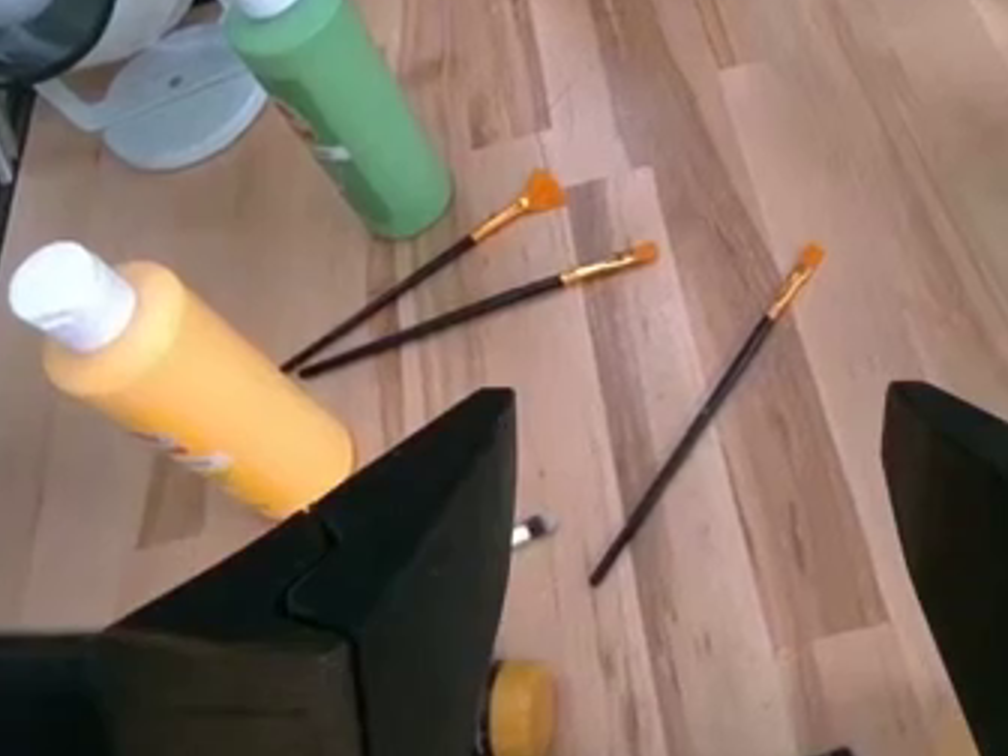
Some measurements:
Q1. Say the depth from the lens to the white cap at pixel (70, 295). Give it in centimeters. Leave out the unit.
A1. 29.1

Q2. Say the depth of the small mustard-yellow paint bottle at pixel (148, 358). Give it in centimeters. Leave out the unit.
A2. 30.7

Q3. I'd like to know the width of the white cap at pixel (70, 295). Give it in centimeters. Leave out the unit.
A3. 3.5

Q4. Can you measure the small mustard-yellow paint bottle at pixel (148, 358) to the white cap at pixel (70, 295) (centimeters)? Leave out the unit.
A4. 3.0

